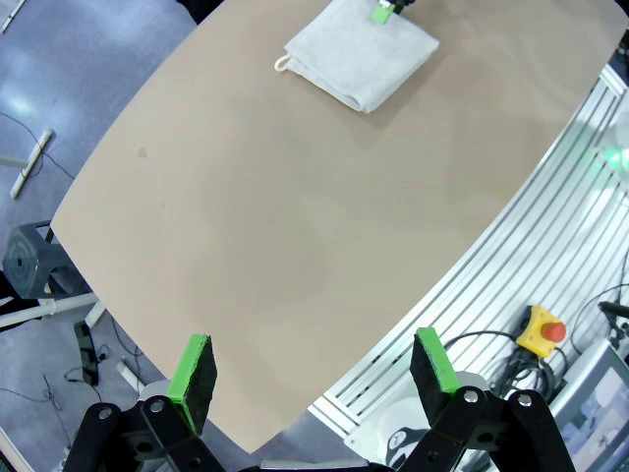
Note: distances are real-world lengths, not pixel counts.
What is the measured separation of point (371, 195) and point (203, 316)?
1.061 feet

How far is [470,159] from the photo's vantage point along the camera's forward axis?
0.49m

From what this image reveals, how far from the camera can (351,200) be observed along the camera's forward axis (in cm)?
51.9

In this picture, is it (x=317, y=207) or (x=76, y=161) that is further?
(x=76, y=161)

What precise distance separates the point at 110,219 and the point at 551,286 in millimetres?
860

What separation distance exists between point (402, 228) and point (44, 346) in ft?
7.02

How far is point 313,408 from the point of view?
669 mm

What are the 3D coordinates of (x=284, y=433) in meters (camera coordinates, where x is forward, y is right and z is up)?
(1.448, -0.130, -0.857)

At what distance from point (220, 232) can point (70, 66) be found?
1942 mm

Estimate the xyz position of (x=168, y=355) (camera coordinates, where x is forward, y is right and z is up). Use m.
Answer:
(0.561, -0.250, -0.195)

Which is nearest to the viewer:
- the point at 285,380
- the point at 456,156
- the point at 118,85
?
the point at 456,156

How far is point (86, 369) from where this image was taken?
5.041 ft

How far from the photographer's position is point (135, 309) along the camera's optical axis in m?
0.57

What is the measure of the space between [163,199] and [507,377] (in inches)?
28.38

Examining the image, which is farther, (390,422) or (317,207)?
(390,422)

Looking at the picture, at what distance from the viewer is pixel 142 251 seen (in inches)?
22.18

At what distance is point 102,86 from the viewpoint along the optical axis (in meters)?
1.54

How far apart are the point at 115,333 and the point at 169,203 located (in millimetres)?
1334

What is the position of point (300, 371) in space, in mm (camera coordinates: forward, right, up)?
(532, -21, -200)

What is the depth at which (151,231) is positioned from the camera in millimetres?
560

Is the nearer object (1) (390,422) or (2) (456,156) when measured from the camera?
(2) (456,156)

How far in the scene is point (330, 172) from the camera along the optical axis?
1.712 feet

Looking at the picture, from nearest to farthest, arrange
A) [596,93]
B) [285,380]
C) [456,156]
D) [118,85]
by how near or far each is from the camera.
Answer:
1. [456,156]
2. [285,380]
3. [596,93]
4. [118,85]
